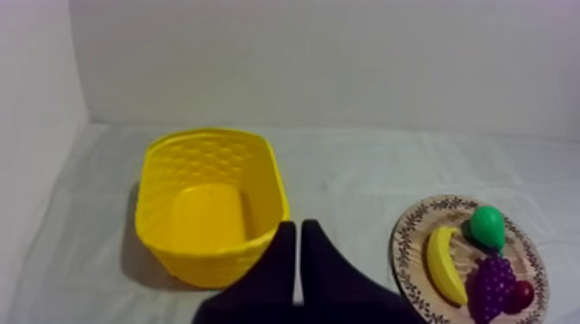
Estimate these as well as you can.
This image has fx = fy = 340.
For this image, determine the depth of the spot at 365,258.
Approximately 49.9cm.
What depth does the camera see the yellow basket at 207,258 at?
About 35.4cm.
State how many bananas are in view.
One banana
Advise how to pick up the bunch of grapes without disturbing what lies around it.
Grip the bunch gently from above and lift it straight up so the neighbouring fruit isn't nudged.
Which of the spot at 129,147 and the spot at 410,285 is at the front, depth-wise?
The spot at 410,285 is nearer.
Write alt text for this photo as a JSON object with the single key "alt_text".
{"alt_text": "A yellow basket on a pale cloth beside a patterned plate of fruit, with dark gripper fingers at the bottom edge"}
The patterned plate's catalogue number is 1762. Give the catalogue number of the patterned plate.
The patterned plate's catalogue number is 1762.
